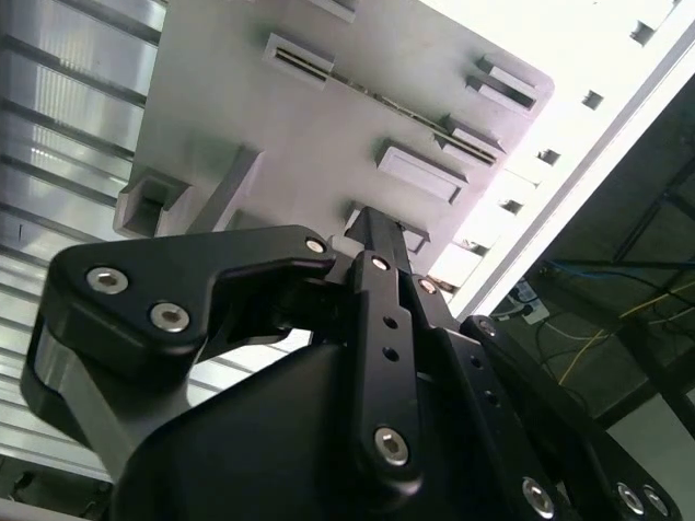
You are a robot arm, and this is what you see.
Can you tell how far pixel (460, 45) is from the camera? (Unit: m) Reply in plain English.
That's 0.24 meters.
Looking from the camera, how much further away is pixel (656, 76) than pixel (379, 499)? (Unit: m) Reply in plain English.
That's about 0.19 meters.
Let me know the depth of pixel (669, 250). (Unit: m) Reply in plain English.
The camera is 1.21 meters from pixel (669, 250).
Pixel (209, 44) and pixel (590, 236): which one is nearer to the camera? Reply in plain English.
Pixel (209, 44) is closer to the camera.
Find the distance between pixel (13, 414) and pixel (669, 250). (Unit: m) Reply in plain English.
The distance is about 1.47 meters.
Compute the depth of pixel (13, 414) in camera coordinates. (Unit: m) Reply in plain English.
Estimated at 0.43 meters.
what is distance between pixel (379, 499) and pixel (209, 44)
(Unit: m) Reply in plain English.
It's about 0.25 meters.
